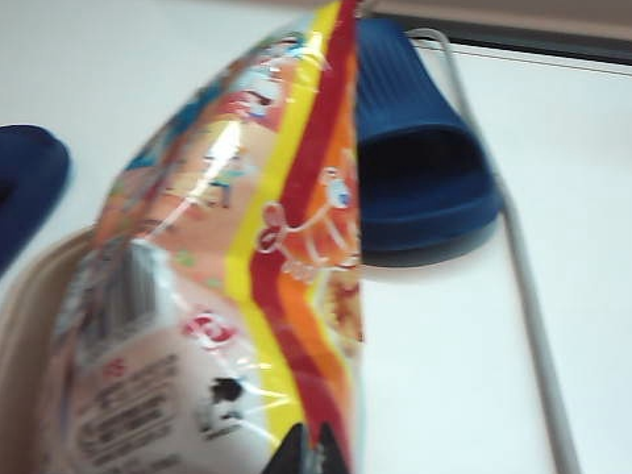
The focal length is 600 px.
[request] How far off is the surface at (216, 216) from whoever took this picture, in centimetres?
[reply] 16.3
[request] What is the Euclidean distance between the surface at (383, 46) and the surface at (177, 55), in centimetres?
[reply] 28.0
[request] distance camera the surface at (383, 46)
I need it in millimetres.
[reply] 345
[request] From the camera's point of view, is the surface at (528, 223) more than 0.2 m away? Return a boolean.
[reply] True
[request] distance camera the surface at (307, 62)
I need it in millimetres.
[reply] 196
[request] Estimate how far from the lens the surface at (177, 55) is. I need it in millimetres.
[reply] 562
